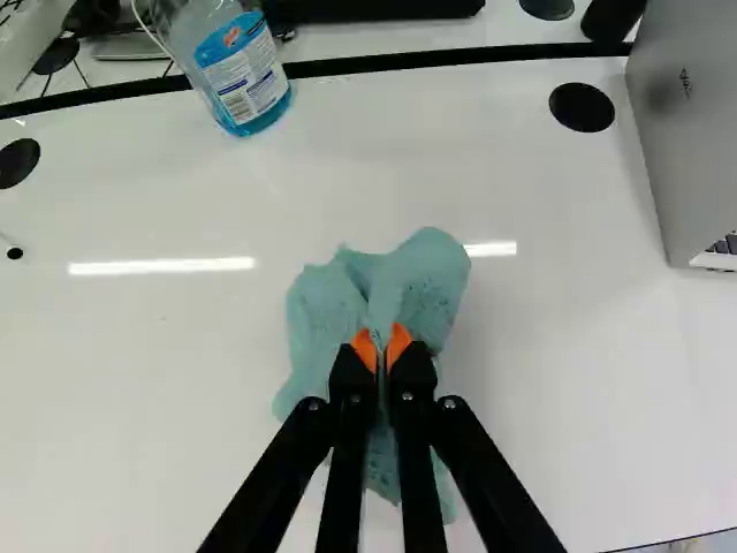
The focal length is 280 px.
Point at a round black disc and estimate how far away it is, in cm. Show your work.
Location: (582, 108)
Edges: (549, 107), (614, 107)
Span in pixels = 614 − 549 = 65 px
Physical span ≈ 9.1 cm
Depth = focal length × physical span ÷ span in pixels = 280 × 9.1 ÷ 65 = 39.2 cm
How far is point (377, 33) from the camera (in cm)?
42.0
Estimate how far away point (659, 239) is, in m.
0.319
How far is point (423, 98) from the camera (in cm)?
38.8
